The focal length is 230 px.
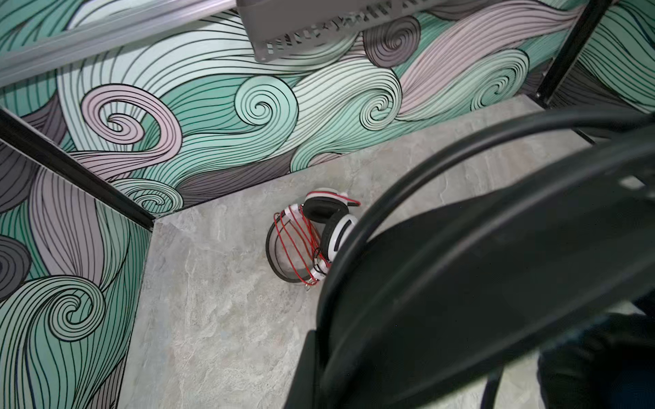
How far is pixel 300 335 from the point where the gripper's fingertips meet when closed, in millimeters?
392

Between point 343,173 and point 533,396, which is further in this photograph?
point 343,173

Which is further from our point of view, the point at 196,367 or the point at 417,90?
the point at 417,90

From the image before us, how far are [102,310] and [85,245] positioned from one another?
0.141 m

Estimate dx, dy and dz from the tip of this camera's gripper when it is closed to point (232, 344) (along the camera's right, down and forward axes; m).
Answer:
(-0.178, 0.198, 0.363)

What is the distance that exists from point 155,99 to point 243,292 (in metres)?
0.420

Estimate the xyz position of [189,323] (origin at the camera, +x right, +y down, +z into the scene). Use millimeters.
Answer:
(-287, 228, 496)

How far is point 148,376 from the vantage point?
456mm

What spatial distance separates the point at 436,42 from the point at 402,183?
1.963 feet

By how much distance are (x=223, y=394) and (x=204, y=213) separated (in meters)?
0.412

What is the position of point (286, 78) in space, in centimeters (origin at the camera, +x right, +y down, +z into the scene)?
(-8.0, -26.9, 50.2)

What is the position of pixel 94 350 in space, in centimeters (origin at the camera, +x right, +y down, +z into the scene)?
(-47.5, 27.2, 47.6)

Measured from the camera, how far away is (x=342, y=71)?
517 mm

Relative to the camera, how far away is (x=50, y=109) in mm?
440

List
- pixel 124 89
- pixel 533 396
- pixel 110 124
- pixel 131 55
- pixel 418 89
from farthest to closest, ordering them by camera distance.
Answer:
pixel 418 89 → pixel 110 124 → pixel 124 89 → pixel 131 55 → pixel 533 396

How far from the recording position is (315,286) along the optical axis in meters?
0.485

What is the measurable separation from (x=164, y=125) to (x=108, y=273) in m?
0.358

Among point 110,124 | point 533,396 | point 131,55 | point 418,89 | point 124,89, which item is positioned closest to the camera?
point 533,396

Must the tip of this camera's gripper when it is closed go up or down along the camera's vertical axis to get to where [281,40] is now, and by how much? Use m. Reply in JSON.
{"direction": "up", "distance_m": 0.265}

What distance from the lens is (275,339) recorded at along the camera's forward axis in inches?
17.58

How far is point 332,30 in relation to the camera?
12.38 inches

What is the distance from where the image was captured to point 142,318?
52.2cm

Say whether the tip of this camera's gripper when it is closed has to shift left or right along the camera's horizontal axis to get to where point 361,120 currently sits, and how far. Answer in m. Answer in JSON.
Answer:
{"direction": "right", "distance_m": 0.107}

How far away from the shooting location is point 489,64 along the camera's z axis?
579 millimetres

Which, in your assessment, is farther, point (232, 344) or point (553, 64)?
point (553, 64)

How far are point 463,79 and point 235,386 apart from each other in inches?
32.63

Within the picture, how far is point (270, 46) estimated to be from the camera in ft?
1.027
